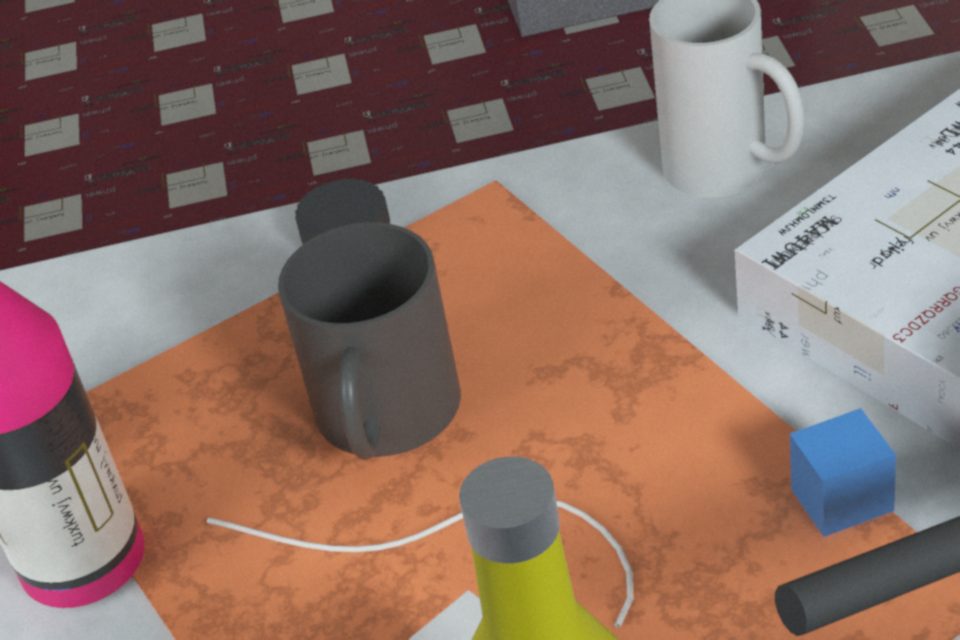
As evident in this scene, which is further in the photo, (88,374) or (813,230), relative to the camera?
(88,374)

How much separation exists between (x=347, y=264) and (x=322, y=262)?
0.053ft

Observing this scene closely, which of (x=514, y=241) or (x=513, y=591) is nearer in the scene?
(x=513, y=591)

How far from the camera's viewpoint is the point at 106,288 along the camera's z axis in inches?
45.06

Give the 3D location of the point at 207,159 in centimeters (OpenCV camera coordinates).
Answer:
(-38.8, -22.9, 253.7)

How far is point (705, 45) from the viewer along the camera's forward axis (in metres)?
1.051

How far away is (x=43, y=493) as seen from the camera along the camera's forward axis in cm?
88.8

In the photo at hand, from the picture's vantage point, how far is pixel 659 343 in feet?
3.388

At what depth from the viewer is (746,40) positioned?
3.471ft

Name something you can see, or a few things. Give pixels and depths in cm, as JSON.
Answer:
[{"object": "mug", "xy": [716, 95], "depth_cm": 107.5}]

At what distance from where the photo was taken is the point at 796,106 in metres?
1.062

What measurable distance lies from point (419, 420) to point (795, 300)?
0.219m

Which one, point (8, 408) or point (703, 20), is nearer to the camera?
point (8, 408)

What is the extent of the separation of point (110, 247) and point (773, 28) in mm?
1602

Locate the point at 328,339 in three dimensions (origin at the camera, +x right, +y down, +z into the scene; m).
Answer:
(-0.080, 0.010, 0.940)

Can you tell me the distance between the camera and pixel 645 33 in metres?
2.617

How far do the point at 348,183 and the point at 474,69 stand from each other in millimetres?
1484

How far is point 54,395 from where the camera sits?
0.864m
